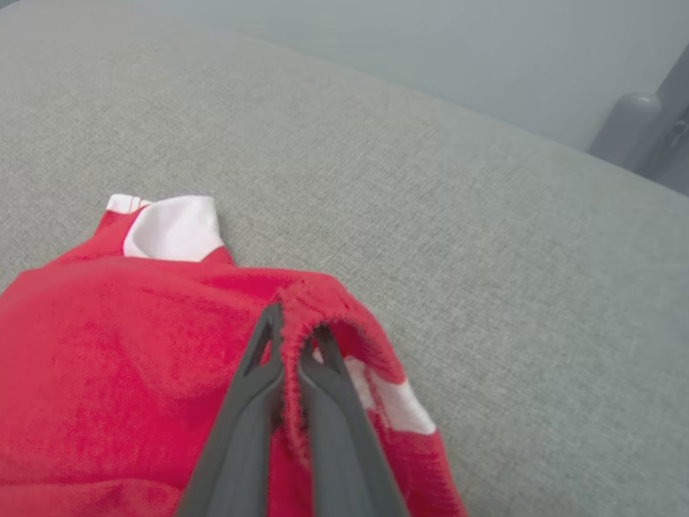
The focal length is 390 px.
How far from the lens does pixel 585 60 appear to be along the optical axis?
417mm

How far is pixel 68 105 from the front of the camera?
10.37 inches

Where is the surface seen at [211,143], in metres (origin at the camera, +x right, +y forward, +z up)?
(-0.084, 0.235, 0.073)

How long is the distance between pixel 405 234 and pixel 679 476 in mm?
133

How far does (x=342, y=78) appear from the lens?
282mm

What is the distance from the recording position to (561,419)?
0.157 m

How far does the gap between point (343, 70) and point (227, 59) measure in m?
0.093

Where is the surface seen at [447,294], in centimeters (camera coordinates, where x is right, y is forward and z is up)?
(4.5, 18.2, -1.6)

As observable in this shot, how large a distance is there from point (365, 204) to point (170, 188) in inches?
4.40

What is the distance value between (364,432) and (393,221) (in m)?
0.149

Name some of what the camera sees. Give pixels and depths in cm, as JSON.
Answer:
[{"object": "garment", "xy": [96, 376], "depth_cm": 11.7}]

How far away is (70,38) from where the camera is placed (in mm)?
327

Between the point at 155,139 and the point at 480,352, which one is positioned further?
the point at 155,139

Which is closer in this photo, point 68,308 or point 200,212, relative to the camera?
point 68,308

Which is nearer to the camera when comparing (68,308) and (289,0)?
(68,308)

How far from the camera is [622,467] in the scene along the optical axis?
0.489 ft

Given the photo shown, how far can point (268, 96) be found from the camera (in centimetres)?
26.6

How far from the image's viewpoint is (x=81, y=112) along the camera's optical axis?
0.257m
